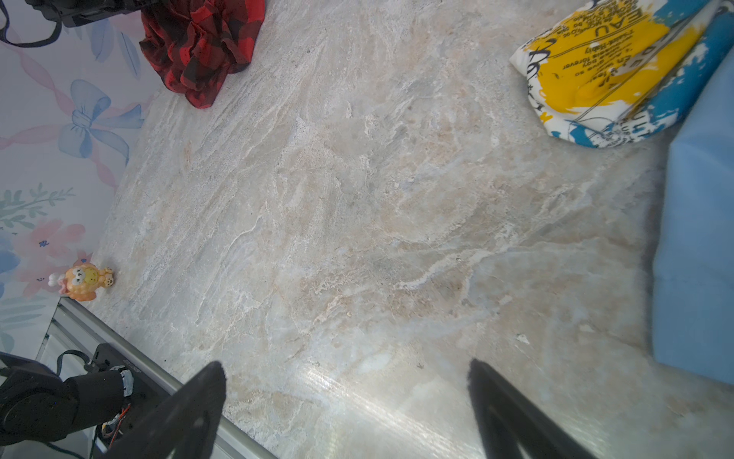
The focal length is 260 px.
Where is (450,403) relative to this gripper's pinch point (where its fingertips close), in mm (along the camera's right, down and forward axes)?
(85, 88, 122)

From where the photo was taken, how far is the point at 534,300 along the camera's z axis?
0.210 m

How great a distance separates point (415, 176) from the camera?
0.914 feet

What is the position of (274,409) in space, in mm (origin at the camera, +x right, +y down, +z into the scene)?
(-83, 185, 280)

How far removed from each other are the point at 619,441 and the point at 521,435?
0.193 metres

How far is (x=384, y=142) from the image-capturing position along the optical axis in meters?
0.304

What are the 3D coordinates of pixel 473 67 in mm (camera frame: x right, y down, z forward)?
(134, -166, 282)

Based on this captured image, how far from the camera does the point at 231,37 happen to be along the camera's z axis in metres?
0.441

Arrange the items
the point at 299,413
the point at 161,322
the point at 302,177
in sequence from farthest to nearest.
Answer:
the point at 161,322
the point at 302,177
the point at 299,413

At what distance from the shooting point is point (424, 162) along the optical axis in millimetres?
278

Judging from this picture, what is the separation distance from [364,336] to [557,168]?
22.9cm

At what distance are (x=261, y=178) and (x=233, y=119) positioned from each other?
141 mm

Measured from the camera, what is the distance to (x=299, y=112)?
0.374 meters

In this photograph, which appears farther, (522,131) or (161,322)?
(161,322)

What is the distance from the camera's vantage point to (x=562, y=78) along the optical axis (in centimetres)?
21.7

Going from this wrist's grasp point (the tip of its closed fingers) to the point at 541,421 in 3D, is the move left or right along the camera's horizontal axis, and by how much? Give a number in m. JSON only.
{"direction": "right", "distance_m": 0.048}

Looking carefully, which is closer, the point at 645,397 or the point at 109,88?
the point at 645,397

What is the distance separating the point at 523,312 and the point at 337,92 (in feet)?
1.058

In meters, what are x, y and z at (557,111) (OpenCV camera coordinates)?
(0.174, -0.092, 0.216)

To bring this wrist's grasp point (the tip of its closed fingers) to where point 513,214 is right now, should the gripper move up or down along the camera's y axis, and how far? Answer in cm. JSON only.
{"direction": "up", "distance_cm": 6.2}

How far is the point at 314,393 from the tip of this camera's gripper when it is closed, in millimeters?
207

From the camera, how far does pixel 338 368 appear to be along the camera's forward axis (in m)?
0.262

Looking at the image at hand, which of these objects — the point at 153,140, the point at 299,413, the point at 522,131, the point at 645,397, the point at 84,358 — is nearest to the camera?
the point at 645,397

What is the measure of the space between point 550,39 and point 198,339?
1.647 feet

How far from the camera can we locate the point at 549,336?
0.659 ft

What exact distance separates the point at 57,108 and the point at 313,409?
687 millimetres

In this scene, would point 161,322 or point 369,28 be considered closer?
point 369,28
